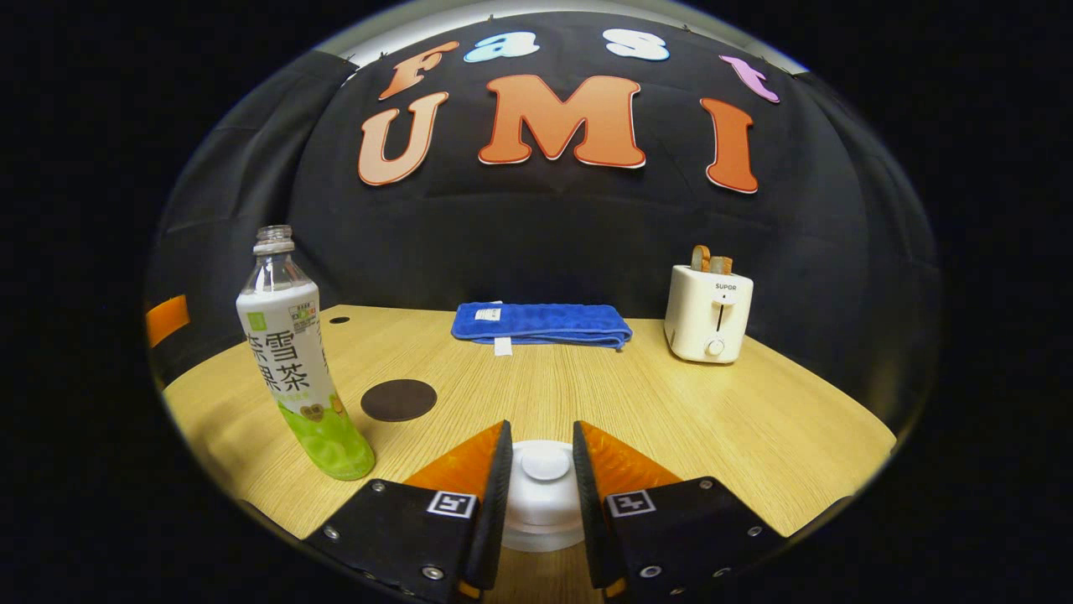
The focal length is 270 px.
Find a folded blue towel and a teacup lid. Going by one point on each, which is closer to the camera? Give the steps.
Folded blue towel: at (541, 324), depth ≈ 56.9 cm
Teacup lid: at (545, 463), depth ≈ 12.6 cm
Compare the depths: 12.6 < 56.9
Closer to the camera: teacup lid
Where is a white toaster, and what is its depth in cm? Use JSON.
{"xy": [707, 314], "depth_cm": 38.3}
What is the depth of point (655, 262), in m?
0.61
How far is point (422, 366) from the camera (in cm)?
39.6
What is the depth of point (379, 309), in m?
0.74
